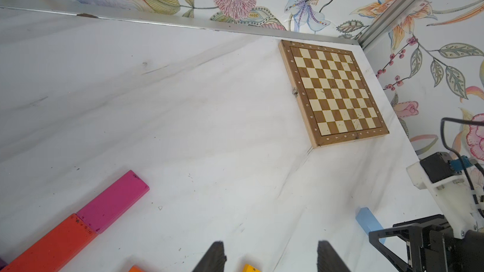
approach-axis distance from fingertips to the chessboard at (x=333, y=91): 15.3 in
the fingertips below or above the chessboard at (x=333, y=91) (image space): below
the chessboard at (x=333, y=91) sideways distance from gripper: right 5.6 in
